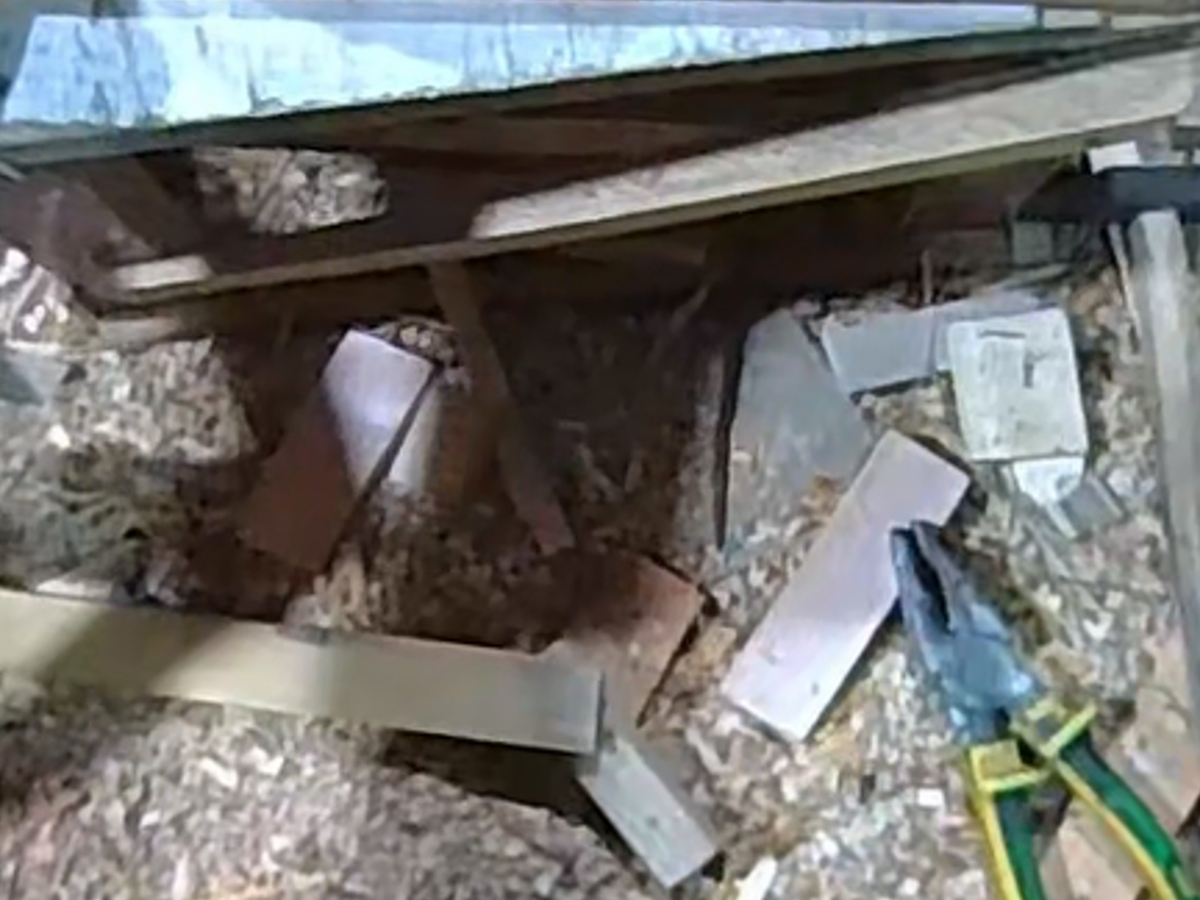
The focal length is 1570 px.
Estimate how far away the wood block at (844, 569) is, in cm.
51.1
